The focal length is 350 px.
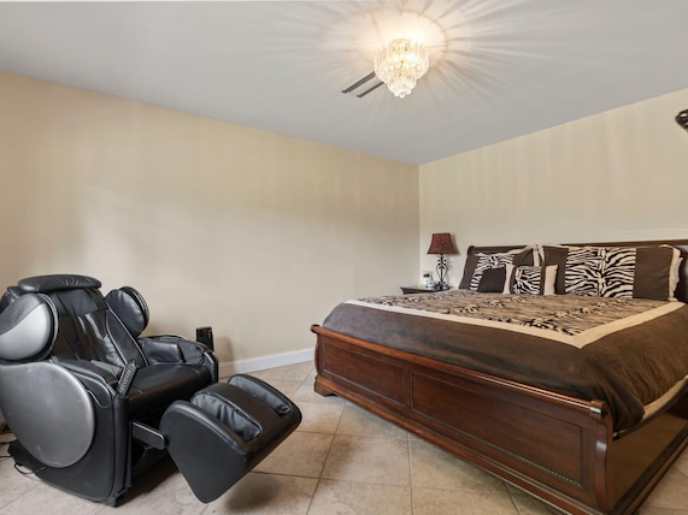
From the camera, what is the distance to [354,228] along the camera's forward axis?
13.7 ft

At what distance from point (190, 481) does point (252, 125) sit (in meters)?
2.96

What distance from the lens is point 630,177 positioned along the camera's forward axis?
2.99m

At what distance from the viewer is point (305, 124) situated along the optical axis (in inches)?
131

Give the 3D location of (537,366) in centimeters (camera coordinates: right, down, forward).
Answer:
(84, 47, 150)

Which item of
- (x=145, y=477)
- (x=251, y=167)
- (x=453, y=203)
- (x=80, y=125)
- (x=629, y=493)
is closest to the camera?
(x=629, y=493)

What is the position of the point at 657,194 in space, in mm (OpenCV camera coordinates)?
(2574, -520, 2866)

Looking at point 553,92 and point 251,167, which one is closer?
point 553,92

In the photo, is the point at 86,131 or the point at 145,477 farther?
the point at 86,131

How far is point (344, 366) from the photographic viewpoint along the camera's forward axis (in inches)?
101

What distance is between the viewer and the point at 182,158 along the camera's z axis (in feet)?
10.0

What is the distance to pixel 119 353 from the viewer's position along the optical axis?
2.13 m

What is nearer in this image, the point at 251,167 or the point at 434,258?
the point at 251,167

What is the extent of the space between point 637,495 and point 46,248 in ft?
12.1

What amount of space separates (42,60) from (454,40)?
261 centimetres

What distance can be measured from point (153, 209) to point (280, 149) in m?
1.38

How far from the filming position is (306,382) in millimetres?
3112

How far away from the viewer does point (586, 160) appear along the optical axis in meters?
3.24

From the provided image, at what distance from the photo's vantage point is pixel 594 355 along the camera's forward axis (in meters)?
1.40

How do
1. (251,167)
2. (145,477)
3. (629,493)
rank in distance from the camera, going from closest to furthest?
(629,493) → (145,477) → (251,167)

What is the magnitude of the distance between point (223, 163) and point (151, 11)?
1526mm

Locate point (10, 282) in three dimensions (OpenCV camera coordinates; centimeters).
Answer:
(-230, 17, 238)

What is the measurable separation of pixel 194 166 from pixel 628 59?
11.0 ft
